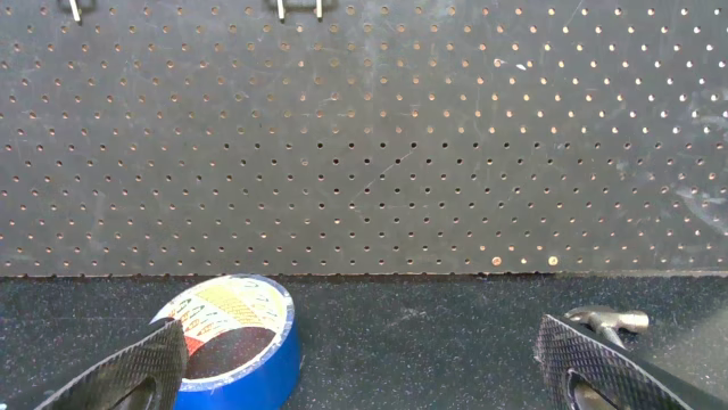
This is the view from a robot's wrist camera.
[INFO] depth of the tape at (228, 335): 0.272 meters
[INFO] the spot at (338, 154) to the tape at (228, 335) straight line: 0.162 meters
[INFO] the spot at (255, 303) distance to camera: 0.262 meters
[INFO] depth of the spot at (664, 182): 0.309 meters
